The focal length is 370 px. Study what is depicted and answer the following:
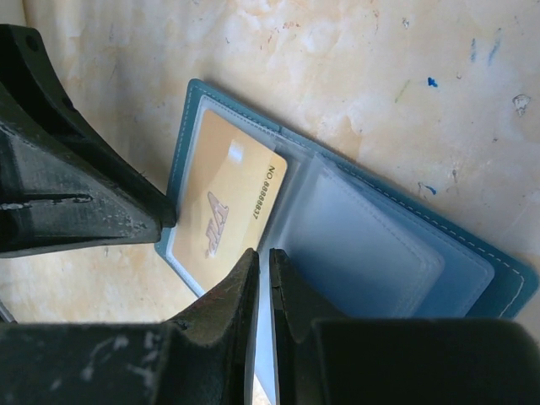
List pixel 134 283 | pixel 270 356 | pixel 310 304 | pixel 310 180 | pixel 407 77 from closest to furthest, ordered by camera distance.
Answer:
1. pixel 310 304
2. pixel 407 77
3. pixel 310 180
4. pixel 270 356
5. pixel 134 283

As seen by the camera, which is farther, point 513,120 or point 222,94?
point 222,94

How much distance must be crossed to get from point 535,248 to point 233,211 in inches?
4.44

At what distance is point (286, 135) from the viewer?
0.149m

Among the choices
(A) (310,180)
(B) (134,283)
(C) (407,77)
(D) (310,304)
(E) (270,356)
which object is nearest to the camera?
(D) (310,304)

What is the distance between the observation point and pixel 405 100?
0.399 ft

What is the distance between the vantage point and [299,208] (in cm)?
14.8

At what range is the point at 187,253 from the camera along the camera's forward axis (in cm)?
19.5

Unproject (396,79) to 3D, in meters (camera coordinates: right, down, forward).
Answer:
(0.043, -0.042, 0.123)

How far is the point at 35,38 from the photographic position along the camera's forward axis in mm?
184

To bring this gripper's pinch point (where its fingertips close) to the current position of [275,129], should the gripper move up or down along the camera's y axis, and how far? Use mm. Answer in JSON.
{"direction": "up", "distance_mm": 52}

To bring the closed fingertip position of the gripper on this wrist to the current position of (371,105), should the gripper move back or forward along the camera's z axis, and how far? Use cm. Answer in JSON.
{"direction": "back", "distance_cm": 2.0}

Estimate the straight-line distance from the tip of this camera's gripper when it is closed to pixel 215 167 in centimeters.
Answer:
5.0

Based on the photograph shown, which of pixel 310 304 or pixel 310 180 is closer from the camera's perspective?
pixel 310 304

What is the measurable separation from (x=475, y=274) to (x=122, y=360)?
0.109 m

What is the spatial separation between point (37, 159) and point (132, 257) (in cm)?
9.8

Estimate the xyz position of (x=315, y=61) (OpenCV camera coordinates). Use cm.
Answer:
(1.8, -5.5, 14.1)

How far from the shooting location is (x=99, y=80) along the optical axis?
0.241m

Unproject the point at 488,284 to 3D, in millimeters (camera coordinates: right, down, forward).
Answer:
(67, 25, 109)

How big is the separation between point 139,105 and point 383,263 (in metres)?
0.167

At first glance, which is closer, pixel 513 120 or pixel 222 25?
pixel 513 120

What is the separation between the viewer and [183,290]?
211 mm

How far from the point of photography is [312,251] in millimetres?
145

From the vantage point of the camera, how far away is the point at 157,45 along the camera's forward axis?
19.9cm

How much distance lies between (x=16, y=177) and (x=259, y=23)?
0.129 metres

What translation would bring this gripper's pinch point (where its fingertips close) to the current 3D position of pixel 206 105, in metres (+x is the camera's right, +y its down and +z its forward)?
(-0.028, -0.067, 0.025)

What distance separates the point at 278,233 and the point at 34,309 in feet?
1.122
